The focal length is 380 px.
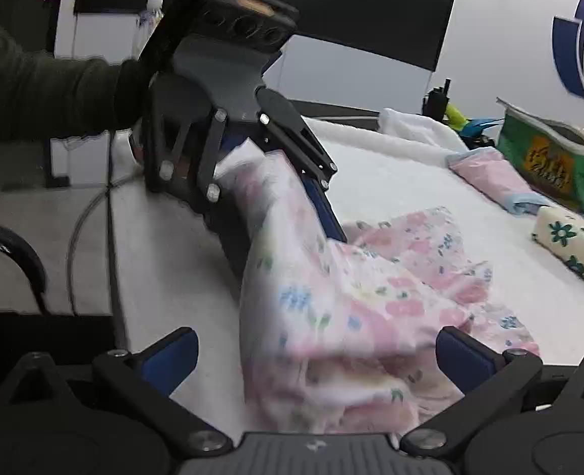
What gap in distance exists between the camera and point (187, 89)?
0.221m

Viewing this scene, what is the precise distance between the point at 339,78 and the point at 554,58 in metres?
1.642

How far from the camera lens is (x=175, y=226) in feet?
0.895

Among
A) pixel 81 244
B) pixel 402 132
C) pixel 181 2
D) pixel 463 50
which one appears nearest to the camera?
pixel 181 2

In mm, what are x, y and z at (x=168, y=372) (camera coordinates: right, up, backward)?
(-37, -39, -102)

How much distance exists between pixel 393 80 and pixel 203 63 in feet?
8.199

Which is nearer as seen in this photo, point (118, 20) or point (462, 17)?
point (118, 20)

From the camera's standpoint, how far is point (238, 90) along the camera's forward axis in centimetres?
24.9

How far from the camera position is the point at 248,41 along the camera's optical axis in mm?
241

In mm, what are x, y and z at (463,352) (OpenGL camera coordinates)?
(52, -35, -103)

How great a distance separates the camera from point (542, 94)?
2.170 meters

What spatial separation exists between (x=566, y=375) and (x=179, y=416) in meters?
0.090

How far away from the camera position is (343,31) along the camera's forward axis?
208.3cm

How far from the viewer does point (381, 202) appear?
0.395 metres

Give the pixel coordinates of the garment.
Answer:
(369, 301)

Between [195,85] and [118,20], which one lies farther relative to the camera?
[118,20]

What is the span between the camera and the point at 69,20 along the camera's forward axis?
1453mm

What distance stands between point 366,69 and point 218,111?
2.368 metres

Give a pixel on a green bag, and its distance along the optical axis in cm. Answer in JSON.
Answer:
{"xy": [555, 160], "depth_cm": 61.9}
